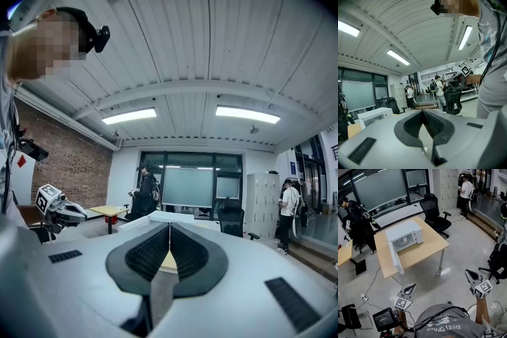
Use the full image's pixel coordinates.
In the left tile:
How far does the camera sit from the microwave at column 159, row 218? (Unit: m) Answer: 0.89 m
Which one is closer up, the spot at column 93, row 110 or the spot at column 222, row 87? Answer: the spot at column 222, row 87
Need depth of the spot at column 173, row 84 from the camera. (Unit: m) Answer: 1.30 m
Does the spot at column 241, row 130 lie farther from the camera than the spot at column 238, row 222? Answer yes or no. Answer: yes
What's the distance from my viewpoint to the spot at column 115, row 150? (Unit: m) Answer: 3.56 m
distance from camera to the spot at column 79, row 171? (Unit: m) Answer: 2.38 m
Any idea how far the microwave at column 159, row 218 is from the spot at column 173, row 84? (Unit: m) Answer: 1.84 m
how far is it the spot at column 115, row 150 to the spot at column 222, row 87
(Unit: m) Answer: 3.75 m
